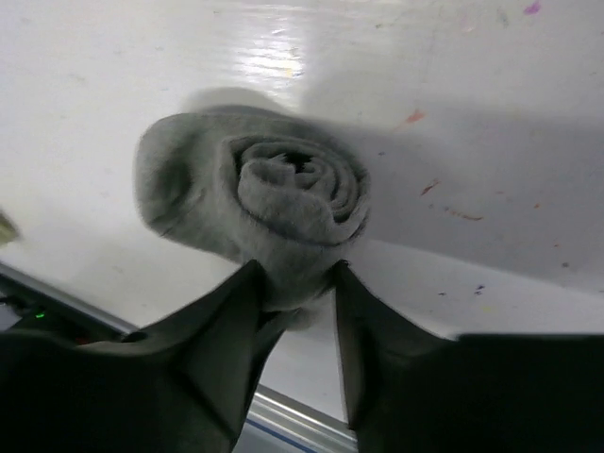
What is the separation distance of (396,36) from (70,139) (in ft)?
0.64

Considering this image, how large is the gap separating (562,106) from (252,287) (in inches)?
4.30

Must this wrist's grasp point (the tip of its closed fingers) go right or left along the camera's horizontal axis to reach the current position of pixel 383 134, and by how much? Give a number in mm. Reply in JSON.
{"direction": "right", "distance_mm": 32}

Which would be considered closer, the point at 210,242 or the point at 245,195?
the point at 245,195

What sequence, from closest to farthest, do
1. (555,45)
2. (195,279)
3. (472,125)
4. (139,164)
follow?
(555,45)
(472,125)
(139,164)
(195,279)

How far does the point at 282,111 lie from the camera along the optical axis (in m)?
0.14

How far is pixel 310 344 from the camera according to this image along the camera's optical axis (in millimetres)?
237

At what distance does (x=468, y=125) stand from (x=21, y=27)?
0.682 ft

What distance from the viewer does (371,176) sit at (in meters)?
0.14

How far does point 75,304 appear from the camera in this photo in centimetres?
39.5

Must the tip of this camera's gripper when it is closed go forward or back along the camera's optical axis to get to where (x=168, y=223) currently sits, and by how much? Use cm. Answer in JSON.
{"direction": "forward", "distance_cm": 2.8}

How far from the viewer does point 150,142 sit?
0.512 ft

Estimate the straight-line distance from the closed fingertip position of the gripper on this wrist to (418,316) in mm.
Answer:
71

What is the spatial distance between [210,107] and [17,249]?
1.112 feet

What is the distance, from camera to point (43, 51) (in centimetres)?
18.0

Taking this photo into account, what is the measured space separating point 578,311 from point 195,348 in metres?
0.14

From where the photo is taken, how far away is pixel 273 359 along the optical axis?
27.2 cm

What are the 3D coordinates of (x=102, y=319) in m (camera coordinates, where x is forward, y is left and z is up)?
(0.382, 0.215, -0.099)

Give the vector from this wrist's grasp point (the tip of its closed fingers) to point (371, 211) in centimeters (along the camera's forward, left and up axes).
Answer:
(0.5, -3.1, 2.4)

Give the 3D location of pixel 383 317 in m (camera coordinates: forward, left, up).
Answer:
(0.090, -0.018, -0.023)

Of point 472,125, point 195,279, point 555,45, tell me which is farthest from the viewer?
point 195,279

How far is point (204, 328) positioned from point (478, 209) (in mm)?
102

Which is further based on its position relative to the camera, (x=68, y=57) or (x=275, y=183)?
(x=68, y=57)

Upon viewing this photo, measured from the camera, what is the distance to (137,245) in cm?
25.7

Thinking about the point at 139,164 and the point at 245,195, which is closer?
the point at 245,195

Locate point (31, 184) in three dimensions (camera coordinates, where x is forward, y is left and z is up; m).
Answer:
(0.270, 0.204, 0.029)

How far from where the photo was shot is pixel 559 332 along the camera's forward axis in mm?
150
